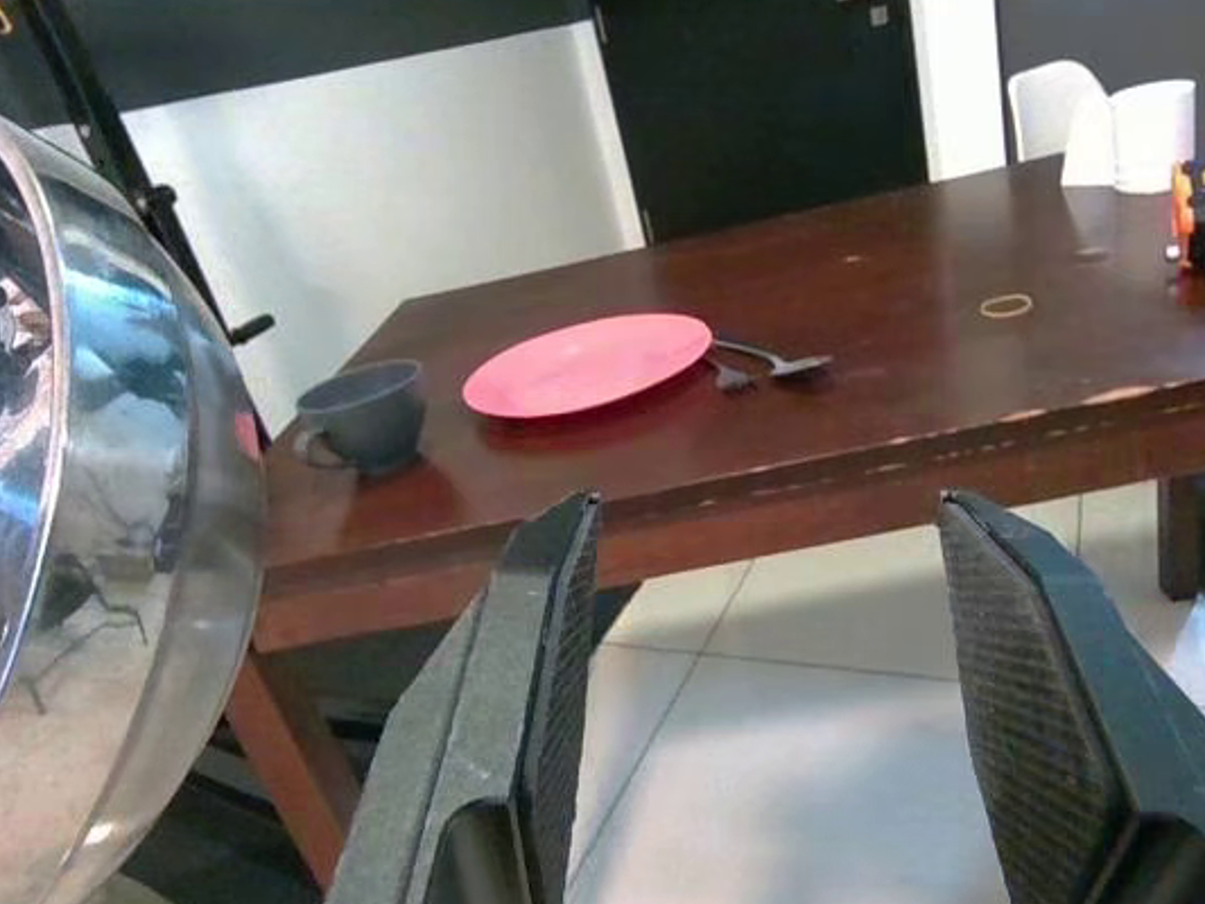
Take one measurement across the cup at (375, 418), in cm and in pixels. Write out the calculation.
True span ≈ 8.2 cm
Edges: (301, 418), (421, 418)
Span in pixels = 421 - 301 = 120 px
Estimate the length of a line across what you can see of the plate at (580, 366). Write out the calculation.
True span ≈ 20.8 cm
Edges: (464, 396), (711, 334)
Span in pixels = √((711 - 464)² + (396 - 334)²) = 255 px
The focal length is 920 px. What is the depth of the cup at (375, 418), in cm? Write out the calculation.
Distance = focal length × true span / span in pixels = 920 × 8.2 / 120 = 62.9 cm
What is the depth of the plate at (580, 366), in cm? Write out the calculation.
Distance = focal length × true span / span in pixels = 920 × 20.8 / 255 = 75.0 cm
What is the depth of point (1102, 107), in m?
0.939
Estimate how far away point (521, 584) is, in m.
0.086
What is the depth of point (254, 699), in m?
0.628
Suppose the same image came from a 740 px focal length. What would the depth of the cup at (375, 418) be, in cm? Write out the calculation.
Distance = focal length × true span / span in pixels = 740 × 8.2 / 120 = 50.6 cm
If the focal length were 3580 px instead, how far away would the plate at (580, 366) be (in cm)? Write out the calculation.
Distance = focal length × true span / span in pixels = 3580 × 20.8 / 255 = 292.0 cm
